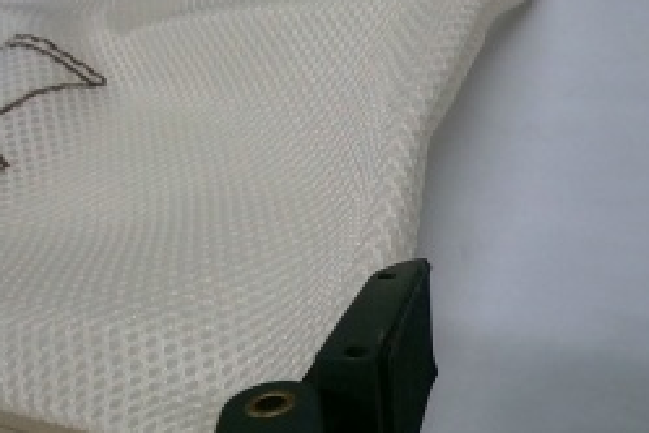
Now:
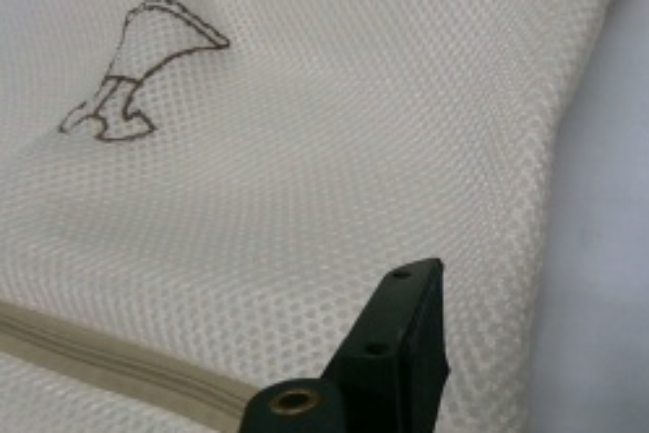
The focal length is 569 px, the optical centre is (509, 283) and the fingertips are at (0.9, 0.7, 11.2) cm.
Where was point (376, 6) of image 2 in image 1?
[257, 38]
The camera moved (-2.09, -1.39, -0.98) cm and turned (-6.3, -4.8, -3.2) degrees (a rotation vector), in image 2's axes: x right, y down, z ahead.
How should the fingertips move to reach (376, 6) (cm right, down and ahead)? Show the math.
Match in image 1: (257, 38)
Lens distortion: small
Without the rotation = (257, 38) rotated by (6.3, 4.8, 3.2) degrees = (316, -44)
Shift in x = 316 - 376 = -60 px
Pixels from centre = 316 - 509 = -193 px
Depth = (focal length * move right - pixels from centre * move ahead) / shift = (569 * (-2.09) - (-193) * (-0.98)) / (-60) = (-1189.21 - 189.14) / (-60) = -1378.35 / (-60) = 23.0 cm
Right of the camera = (x - centre x) * depth / focal length = (376 - 509) * 23.0 / 569 = -5.4 cm
Down from the camera = (y - centre y) * depth / focal length = (6 - 283) * 23.0 / 569 = -11.2 cm
Offset = (right, down, depth) - fingertips = (-5.4, -11.2, 23.0) - (0.9, 0.7, 11.2) = (-6.3, -11.9, 11.8) cm
Would the fingertips close on that exact spot? no
